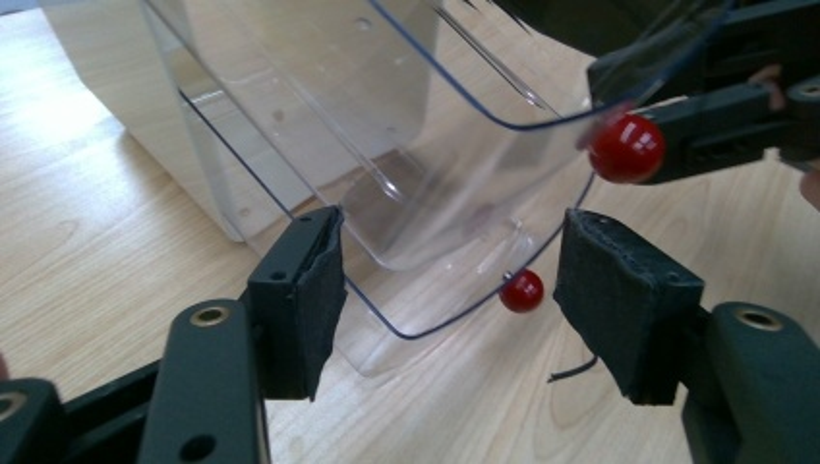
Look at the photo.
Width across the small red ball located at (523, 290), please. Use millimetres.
17 mm
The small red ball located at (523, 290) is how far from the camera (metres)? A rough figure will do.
0.15 m
